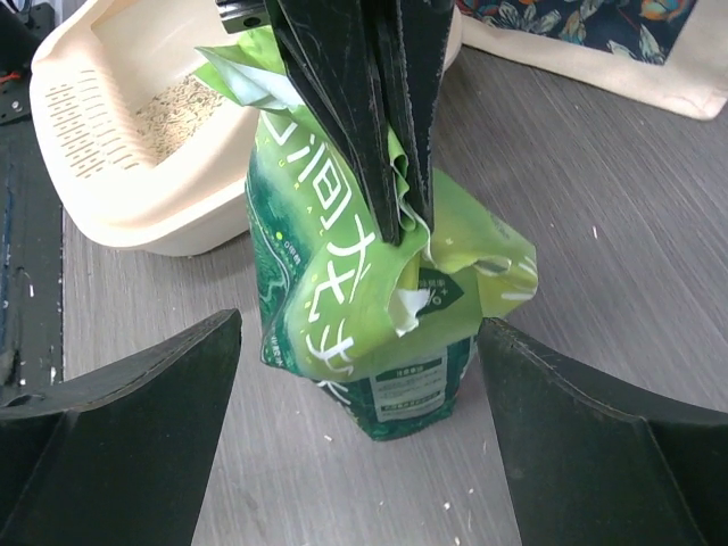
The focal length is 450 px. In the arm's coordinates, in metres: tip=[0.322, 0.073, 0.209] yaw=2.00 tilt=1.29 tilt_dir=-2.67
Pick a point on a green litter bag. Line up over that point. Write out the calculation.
Green litter bag: at (367, 317)
Spot straight below the gripper: (361, 334)
Offset right in the picture ~ 0.003 m
Offset up in the picture ~ 0.004 m
Picture right, in the arm's axes = (cos(yaw), sin(yaw)) = (cos(2.00), sin(2.00)) = (-0.416, 0.909)
Picture up, in the arm's axes = (-sin(yaw), cos(yaw)) = (-0.909, -0.416)
Move = offset right * picture right + offset up * picture up = 0.003 * (-0.416, 0.909) + 0.004 * (-0.909, -0.416) = (-0.005, 0.001) m
Target = tip + move = (0.322, 0.073) + (-0.005, 0.001) = (0.317, 0.074) m
Length of the move = sqrt((-0.005)**2 + 0.001**2) = 0.005 m
Lined up to begin with (within 0.02 m)? 0.005 < 0.02, so yes
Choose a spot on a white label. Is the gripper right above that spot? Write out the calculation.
White label: at (407, 391)
Spot straight below the gripper: (361, 334)
Offset right in the picture ~ 0.012 m
Offset up in the picture ~ -0.005 m
Picture right, in the arm's axes = (cos(yaw), sin(yaw)) = (cos(2.00), sin(2.00)) = (-0.416, 0.909)
Picture up, in the arm's axes = (-sin(yaw), cos(yaw)) = (-0.909, -0.416)
Move = offset right * picture right + offset up * picture up = 0.012 * (-0.416, 0.909) + (-0.005) * (-0.909, -0.416) = (0.000, 0.013) m
Target = tip + move = (0.322, 0.073) + (0.000, 0.013) = (0.322, 0.086) m
Length of the move = sqrt(0.000**2 + 0.013**2) = 0.013 m
Lined up (within 0.02 m)? 0.013 < 0.02, so yes
